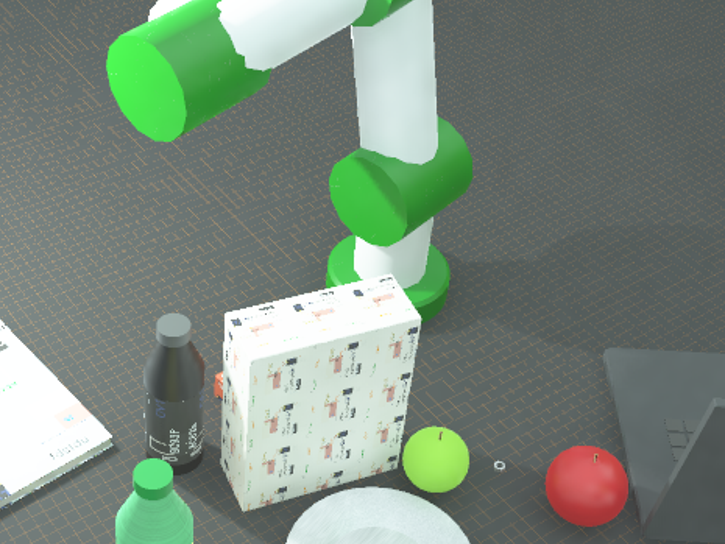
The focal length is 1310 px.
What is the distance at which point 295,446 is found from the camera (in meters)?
1.170

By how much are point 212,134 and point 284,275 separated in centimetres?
27.4

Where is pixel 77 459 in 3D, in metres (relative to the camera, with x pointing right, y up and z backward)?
(-0.268, -0.176, -1.219)

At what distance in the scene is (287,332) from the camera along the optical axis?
3.602ft

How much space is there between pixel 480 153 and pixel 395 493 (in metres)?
0.571

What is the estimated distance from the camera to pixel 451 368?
1365 mm

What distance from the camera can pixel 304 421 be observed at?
1.152 meters

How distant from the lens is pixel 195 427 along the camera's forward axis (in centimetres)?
119.5

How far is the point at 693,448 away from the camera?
1098 millimetres

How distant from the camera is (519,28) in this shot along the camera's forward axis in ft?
6.183

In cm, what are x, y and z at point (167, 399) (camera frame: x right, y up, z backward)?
(-17.3, -11.4, -115.6)

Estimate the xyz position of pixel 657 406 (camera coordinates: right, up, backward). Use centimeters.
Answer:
(29.2, -13.3, -133.6)

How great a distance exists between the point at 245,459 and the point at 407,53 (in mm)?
403

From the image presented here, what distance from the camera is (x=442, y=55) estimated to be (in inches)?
71.49

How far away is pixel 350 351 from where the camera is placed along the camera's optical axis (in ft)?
3.661
